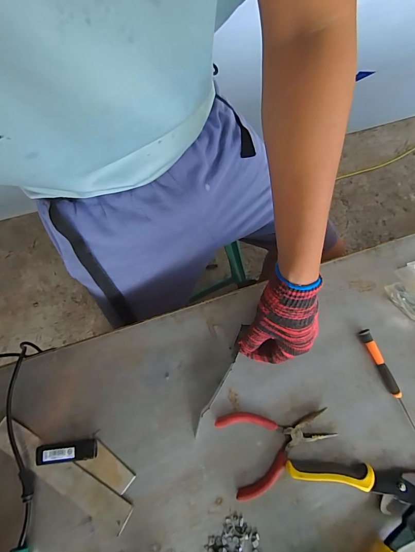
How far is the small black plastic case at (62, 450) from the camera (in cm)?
41.1
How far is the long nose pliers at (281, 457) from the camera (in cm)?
40.9
